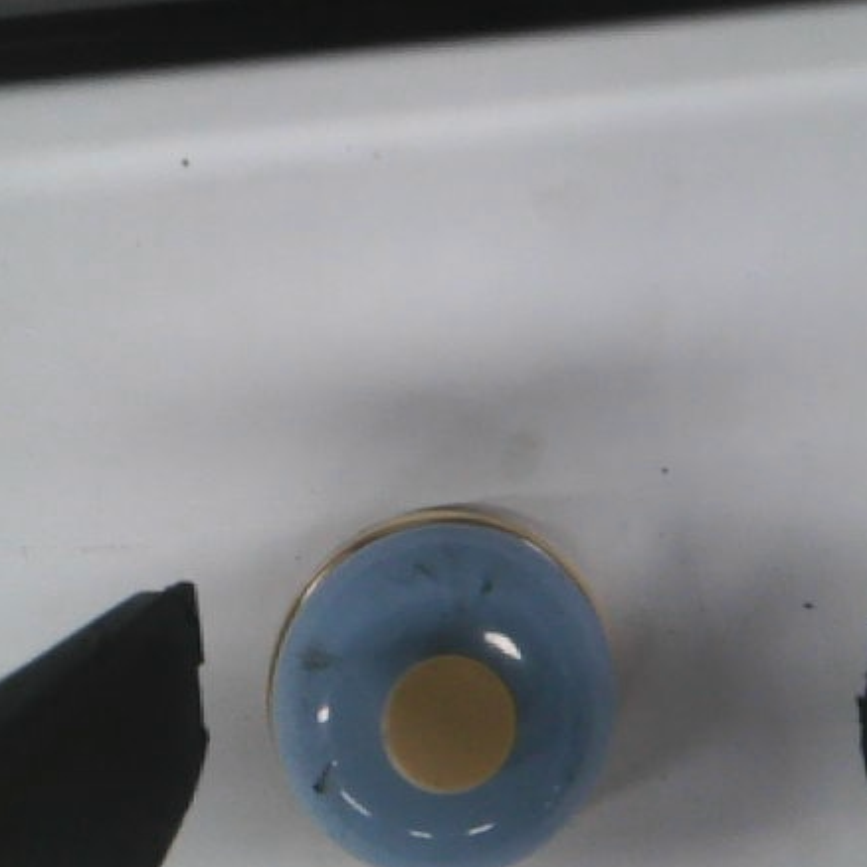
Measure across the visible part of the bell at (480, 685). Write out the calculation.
Real size ≈ 5.5 cm
Edge pixels: (276, 731), (608, 657)
Apparent size = √((608 − 276)² + (731 − 657)²) = 340 px
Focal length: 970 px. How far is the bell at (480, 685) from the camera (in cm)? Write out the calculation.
Depth = focal length × real size ÷ apparent size = 970 × 5.5 ÷ 340 = 15.7 cm
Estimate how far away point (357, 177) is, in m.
0.199
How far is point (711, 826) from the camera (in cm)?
19.2
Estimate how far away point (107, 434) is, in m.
0.187
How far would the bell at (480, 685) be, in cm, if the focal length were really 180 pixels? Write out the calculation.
Depth = focal length × real size ÷ apparent size = 180 × 5.5 ÷ 340 = 2.9 cm
